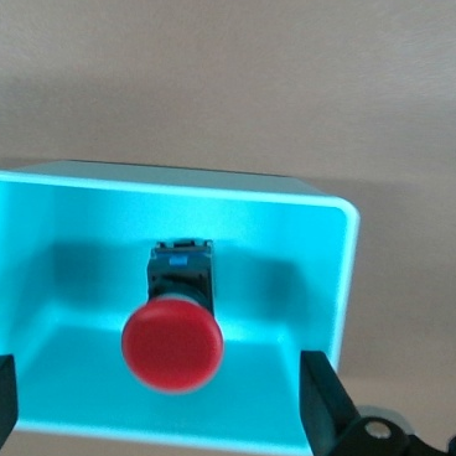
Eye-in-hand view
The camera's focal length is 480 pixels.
How wide do my fingers need to spread to hold the red button (inches)? Leave out the unit.
Answer:
1.5
Give the depth of the red button relative to the camera. (Unit: inches) Leave out the unit.
Answer:
7.0
